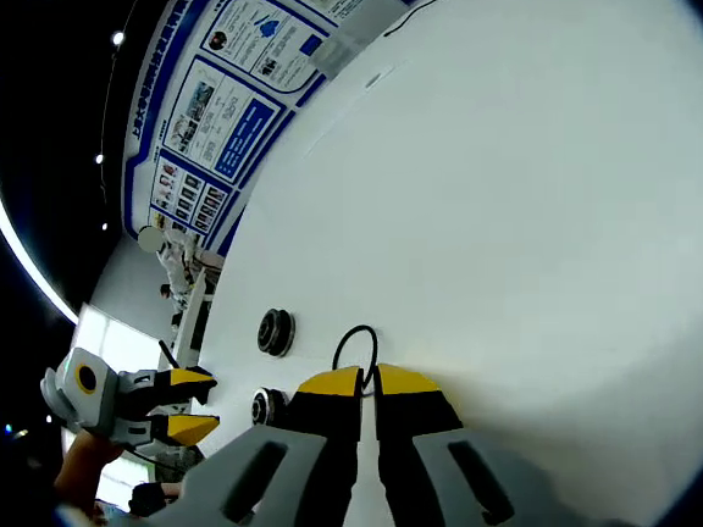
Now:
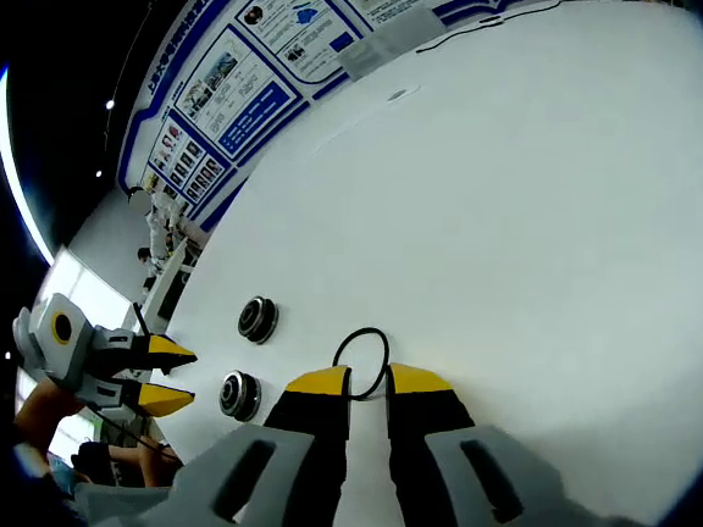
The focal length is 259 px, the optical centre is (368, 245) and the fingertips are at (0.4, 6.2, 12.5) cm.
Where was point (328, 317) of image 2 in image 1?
[339, 317]
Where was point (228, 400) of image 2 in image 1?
[258, 419]
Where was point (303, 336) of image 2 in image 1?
[318, 342]
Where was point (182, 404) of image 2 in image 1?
[209, 428]
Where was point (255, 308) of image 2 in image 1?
[270, 321]
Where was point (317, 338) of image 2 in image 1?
[330, 342]
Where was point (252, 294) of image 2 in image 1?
[267, 308]
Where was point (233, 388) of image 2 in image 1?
[261, 406]
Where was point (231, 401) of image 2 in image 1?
[261, 420]
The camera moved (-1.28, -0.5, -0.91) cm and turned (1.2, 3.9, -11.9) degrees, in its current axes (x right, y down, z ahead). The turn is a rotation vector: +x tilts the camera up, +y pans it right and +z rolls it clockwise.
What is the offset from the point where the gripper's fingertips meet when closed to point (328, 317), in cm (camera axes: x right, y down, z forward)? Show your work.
In image 1: (339, 317)
Lens distortion: small
Corrected for the turn = (339, 317) rotated by (-1.2, -3.9, 11.9) degrees = (306, 314)
Disparity in x = 306 - 328 = -22 px
Pixels from centre = 306 - 368 = -62 px
Depth = (focal length * move right - pixels from centre * move ahead) / disparity = (259 * (-1.28) - (-62) * (-0.91)) / (-22) = (-331.52 - 56.42) / (-22) = -387.94 / (-22) = 17.6 cm
Right of the camera: about -2.8 cm
Down from the camera: about 5.1 cm
Offset = (right, down, depth) - fingertips = (-2.8, 5.1, 17.6) - (0.4, 6.2, 12.5) = (-3.2, -1.1, 5.1) cm
Would the fingertips close on that exact spot? no
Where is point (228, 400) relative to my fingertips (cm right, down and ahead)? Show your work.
In image 1: (258, 419)
Lens distortion: too large to triangulate
Estimated depth: about 15.2 cm
Right of the camera: about -10.8 cm
Down from the camera: about 12.1 cm
Offset = (right, down, depth) - fingertips = (-10.8, 12.1, 15.2) - (0.4, 6.2, 12.5) = (-11.2, 5.9, 2.7) cm
Would the fingertips close on that exact spot? no
